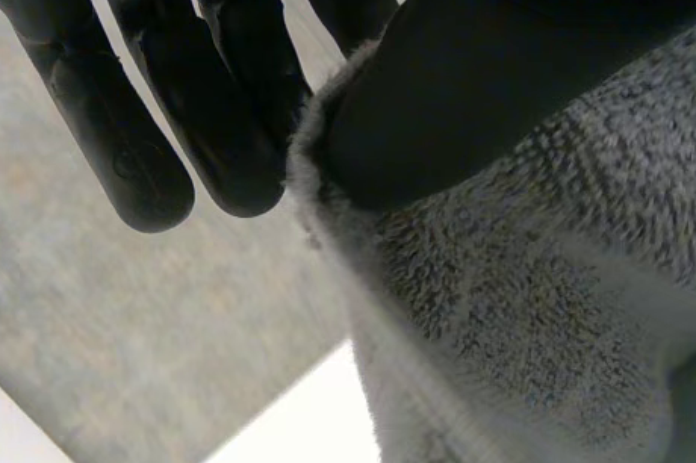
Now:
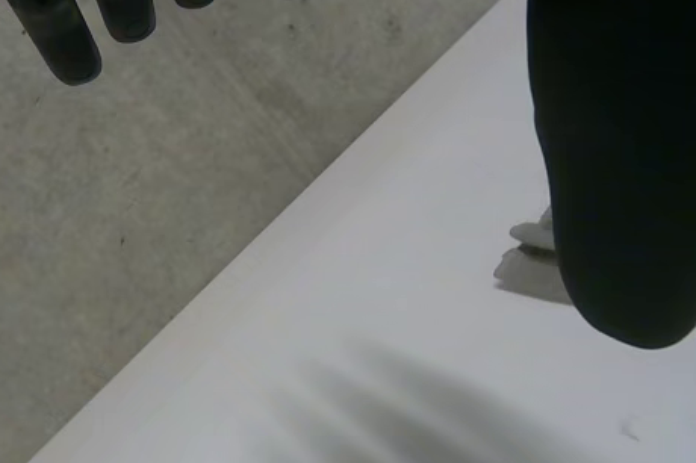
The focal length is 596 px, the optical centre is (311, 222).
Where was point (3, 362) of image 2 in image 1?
[207, 367]
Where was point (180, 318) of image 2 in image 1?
[346, 345]
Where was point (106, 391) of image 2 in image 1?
[283, 399]
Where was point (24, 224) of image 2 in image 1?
[231, 259]
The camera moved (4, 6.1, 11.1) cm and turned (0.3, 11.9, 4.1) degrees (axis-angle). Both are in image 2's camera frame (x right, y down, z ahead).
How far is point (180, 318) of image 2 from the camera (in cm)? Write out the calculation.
In image 1: (346, 345)
Lens distortion: small
Without the rotation = (346, 345) rotated by (-0.3, -11.9, -4.1) degrees = (231, 351)
Disparity in x = 231 - 180 = 51 px
Pixels from centre = 231 - 311 = -80 px
Depth = (focal length * move right - pixels from centre * move ahead) / disparity = (596 * 4 - (-80) * 11.1) / 51 = (2384 - (-888)) / 51 = 3272 / 51 = 64.2 cm
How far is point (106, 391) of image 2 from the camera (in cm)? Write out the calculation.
In image 1: (283, 399)
Lens distortion: small
Without the rotation = (283, 399) rotated by (-0.3, -11.9, -4.1) degrees = (169, 414)
Disparity in x = 169 - 106 = 63 px
Pixels from centre = 169 - 311 = -142 px
Depth = (focal length * move right - pixels from centre * move ahead) / disparity = (596 * 4 - (-142) * 11.1) / 63 = (2384 - (-1576.2)) / 63 = 3960.2 / 63 = 62.9 cm
